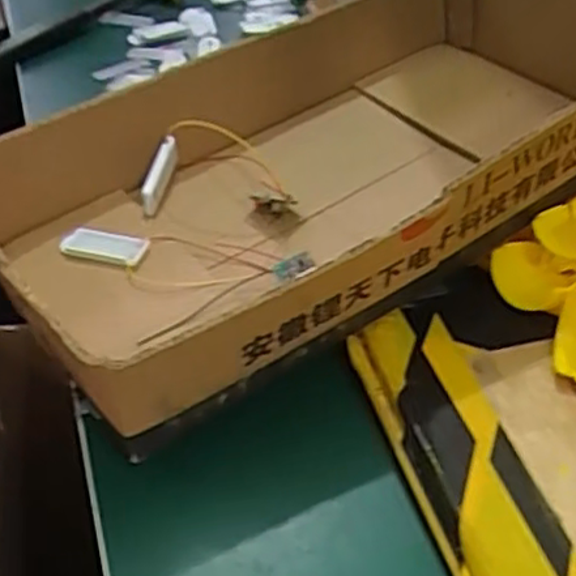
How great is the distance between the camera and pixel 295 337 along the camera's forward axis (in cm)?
42.4

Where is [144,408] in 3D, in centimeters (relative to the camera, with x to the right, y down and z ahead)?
(-6.8, 5.7, 38.7)

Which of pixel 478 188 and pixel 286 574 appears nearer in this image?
pixel 286 574

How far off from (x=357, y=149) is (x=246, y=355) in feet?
0.69

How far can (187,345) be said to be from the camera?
373 millimetres

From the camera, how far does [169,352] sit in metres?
0.37

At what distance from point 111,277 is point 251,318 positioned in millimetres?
160

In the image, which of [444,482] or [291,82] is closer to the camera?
[444,482]

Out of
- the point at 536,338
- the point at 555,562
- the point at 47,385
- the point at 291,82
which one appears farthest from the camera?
the point at 47,385

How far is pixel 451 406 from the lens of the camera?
448 mm

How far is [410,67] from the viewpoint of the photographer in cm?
65.7

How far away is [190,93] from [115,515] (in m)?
0.28

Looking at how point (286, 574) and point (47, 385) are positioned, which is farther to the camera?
point (47, 385)

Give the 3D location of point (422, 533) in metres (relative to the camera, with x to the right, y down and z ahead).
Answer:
(0.066, 0.120, 0.403)

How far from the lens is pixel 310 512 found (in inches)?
16.24

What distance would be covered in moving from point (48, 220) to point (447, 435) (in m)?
0.31

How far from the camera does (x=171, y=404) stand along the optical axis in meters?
0.40

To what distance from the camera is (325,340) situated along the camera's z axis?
0.45 meters

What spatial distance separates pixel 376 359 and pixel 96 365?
0.17 meters

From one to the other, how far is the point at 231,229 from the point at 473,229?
0.526 ft

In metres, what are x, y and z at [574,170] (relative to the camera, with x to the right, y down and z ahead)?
(0.176, -0.072, 0.510)

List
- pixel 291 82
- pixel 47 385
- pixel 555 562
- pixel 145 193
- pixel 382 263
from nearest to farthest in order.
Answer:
pixel 555 562, pixel 382 263, pixel 145 193, pixel 291 82, pixel 47 385

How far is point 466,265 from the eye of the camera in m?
0.51
